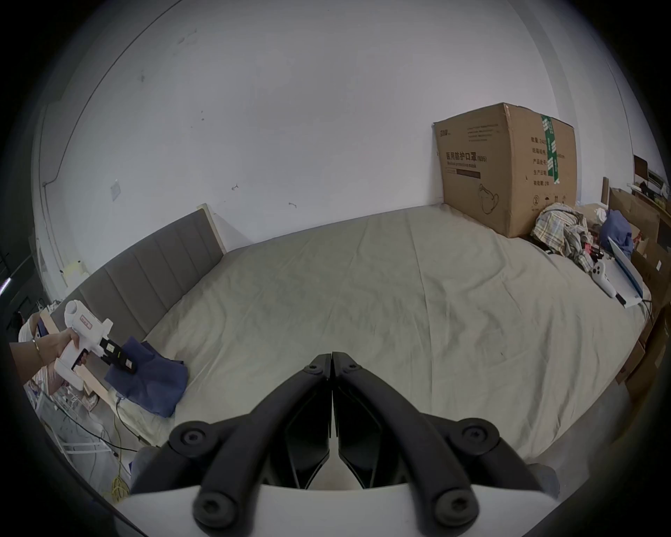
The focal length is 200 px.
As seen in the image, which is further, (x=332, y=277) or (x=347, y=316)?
(x=332, y=277)

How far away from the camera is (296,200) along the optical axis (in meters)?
1.140

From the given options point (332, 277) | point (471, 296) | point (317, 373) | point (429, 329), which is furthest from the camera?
point (332, 277)

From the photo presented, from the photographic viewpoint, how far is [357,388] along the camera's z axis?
0.231 ft

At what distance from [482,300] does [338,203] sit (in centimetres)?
95.7

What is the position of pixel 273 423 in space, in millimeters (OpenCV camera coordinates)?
(-20, 50, 50)

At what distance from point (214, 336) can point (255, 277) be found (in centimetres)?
32.4

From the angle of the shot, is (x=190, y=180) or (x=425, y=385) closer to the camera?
(x=425, y=385)

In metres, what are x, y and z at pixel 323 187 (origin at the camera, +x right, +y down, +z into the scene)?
(-0.073, -0.474, 1.101)

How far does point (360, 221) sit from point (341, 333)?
764 millimetres

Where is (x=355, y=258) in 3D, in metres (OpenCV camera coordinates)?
(0.069, -0.035, 0.690)

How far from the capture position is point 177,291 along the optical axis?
2.637 feet

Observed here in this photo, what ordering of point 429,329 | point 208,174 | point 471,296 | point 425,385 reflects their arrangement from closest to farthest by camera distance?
point 425,385
point 429,329
point 471,296
point 208,174

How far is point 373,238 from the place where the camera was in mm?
811

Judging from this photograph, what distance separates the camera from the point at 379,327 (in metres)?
0.397

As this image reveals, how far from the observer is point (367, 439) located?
0.063 m

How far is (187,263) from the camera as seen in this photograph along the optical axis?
0.911m

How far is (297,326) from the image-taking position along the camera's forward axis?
46.1 centimetres

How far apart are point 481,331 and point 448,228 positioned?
548 mm

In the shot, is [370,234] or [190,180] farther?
[190,180]

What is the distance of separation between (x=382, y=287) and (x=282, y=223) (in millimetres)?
904

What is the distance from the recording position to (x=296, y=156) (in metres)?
1.013

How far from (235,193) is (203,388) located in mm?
1142
